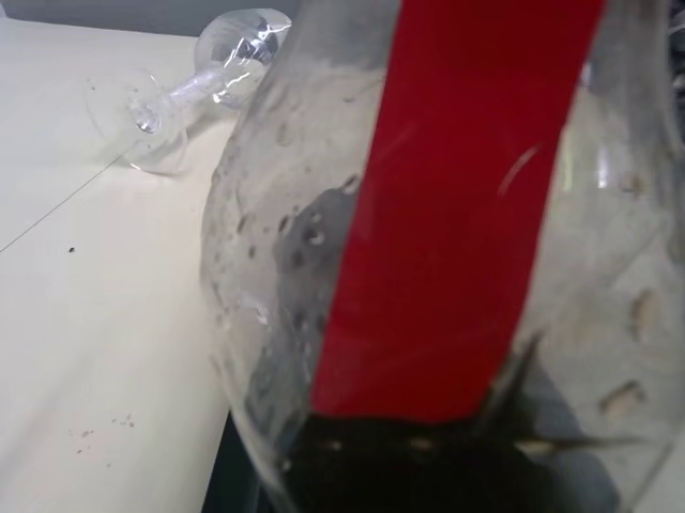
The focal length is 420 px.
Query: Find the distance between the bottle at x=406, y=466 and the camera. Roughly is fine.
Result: 2 in.
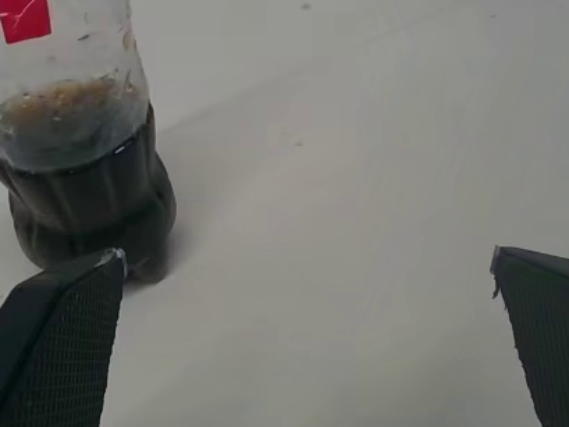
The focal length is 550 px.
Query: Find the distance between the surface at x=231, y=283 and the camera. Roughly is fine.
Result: 8 in.
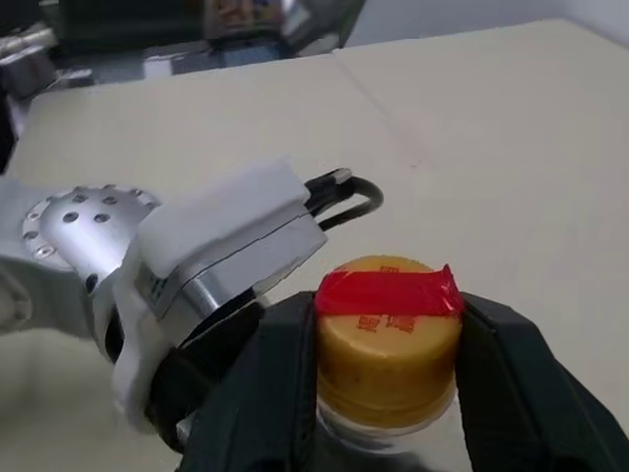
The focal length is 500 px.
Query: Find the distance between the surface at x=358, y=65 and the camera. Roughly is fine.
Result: 25 in.
